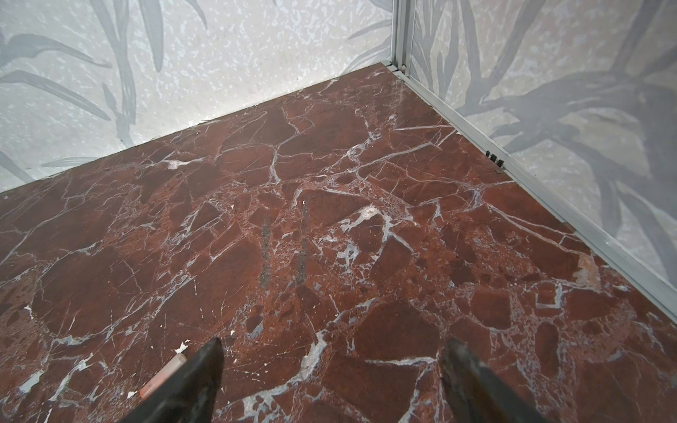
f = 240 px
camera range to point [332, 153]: 364 mm
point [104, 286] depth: 290 mm
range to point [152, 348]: 239 mm
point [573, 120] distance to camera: 276 mm
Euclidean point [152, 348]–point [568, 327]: 379 mm
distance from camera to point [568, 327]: 196 mm
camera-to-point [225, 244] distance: 298 mm
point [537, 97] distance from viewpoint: 305 mm
